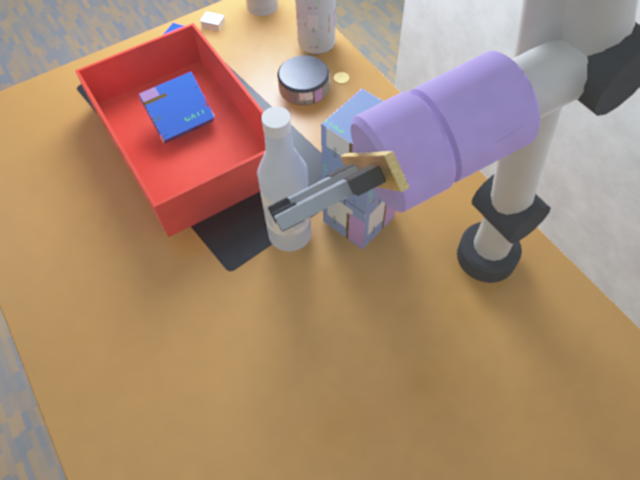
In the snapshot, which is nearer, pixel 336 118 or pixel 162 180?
pixel 336 118

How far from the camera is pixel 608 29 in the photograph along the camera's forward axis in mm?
361

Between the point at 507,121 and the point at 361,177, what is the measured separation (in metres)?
0.105

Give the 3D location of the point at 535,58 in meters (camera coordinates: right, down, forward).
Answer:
(0.146, -0.123, 0.384)

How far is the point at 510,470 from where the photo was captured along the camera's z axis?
630 mm

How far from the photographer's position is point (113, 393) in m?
0.683

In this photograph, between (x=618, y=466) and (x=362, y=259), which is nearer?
(x=618, y=466)

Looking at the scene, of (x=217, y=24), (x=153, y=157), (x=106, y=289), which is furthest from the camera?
(x=217, y=24)

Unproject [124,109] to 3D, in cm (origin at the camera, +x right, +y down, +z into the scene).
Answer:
(-31.6, -21.1, 91.9)

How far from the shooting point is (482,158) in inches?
14.83

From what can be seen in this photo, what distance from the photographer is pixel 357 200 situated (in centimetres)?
69.4

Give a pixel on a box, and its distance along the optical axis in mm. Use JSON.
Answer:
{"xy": [177, 107], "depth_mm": 862}

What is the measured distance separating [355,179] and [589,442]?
491 mm

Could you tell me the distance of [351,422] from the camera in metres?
0.661

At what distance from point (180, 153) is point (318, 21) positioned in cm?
31.1

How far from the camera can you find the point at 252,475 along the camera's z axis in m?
0.633

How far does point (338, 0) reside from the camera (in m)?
2.150

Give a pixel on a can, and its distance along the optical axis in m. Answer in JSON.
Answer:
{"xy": [303, 80], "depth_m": 0.902}

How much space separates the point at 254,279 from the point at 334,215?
0.138m
